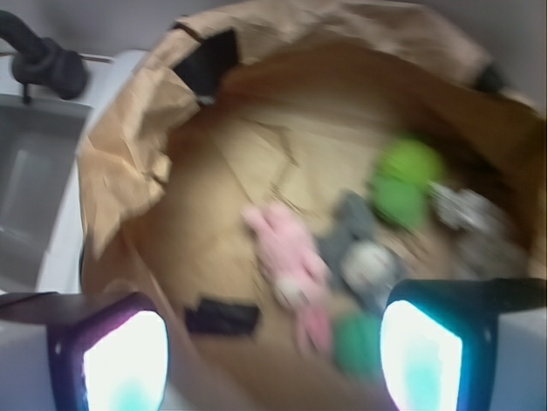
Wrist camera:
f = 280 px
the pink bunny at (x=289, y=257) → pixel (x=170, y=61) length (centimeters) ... 13.5
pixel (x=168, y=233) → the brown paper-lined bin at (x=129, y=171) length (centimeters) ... 10.4
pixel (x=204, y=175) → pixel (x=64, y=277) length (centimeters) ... 14.5
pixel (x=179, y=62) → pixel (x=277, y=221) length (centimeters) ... 11.2
